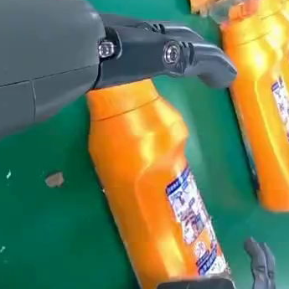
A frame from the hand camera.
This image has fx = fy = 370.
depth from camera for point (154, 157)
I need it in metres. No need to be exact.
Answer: 0.25m
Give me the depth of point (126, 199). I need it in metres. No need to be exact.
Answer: 0.25m
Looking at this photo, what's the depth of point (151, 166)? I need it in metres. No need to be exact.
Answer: 0.25m
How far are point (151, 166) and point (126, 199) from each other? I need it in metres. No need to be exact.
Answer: 0.03m
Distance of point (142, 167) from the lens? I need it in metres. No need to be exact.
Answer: 0.25m
